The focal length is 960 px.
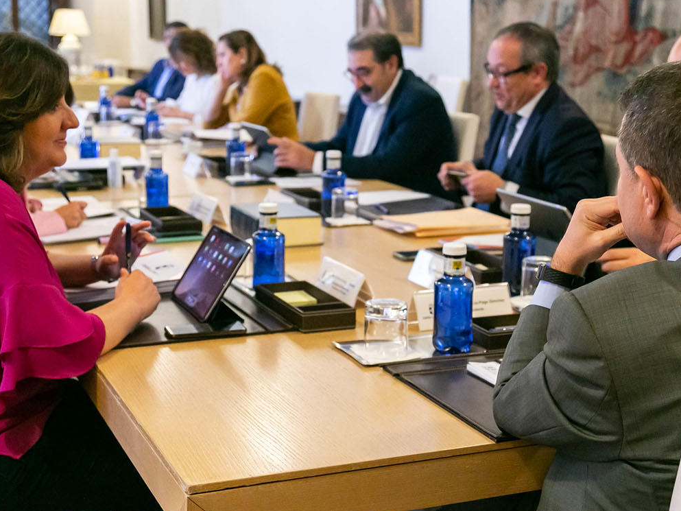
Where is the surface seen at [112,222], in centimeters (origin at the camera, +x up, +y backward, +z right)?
(10, -287, -68)

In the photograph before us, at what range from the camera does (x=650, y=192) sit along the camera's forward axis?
49.5 inches

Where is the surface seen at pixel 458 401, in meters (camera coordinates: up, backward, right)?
(-0.22, -1.48, 0.18)

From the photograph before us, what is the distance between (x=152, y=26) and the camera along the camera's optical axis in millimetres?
11155

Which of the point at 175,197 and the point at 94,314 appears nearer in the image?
the point at 94,314

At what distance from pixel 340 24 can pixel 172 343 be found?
5894mm

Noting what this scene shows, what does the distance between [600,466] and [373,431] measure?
1.03ft

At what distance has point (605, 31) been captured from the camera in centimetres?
463

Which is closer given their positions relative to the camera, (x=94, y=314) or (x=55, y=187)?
(x=94, y=314)

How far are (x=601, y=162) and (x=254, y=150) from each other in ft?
5.39

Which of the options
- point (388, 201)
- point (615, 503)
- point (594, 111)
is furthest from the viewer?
point (594, 111)

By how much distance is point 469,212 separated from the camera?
2.98 metres

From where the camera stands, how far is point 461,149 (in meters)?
4.13

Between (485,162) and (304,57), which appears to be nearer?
(485,162)

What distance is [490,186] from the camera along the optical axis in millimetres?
3274

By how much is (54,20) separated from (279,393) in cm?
1016

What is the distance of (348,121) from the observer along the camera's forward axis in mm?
4672

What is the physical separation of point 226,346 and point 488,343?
0.48 m

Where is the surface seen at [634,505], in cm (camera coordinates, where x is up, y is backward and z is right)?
(-31, -121, 37)

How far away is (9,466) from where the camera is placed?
5.26ft

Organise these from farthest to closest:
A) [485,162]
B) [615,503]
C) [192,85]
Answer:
[192,85]
[485,162]
[615,503]

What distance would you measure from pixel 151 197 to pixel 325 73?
468 cm

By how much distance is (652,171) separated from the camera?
1251 mm
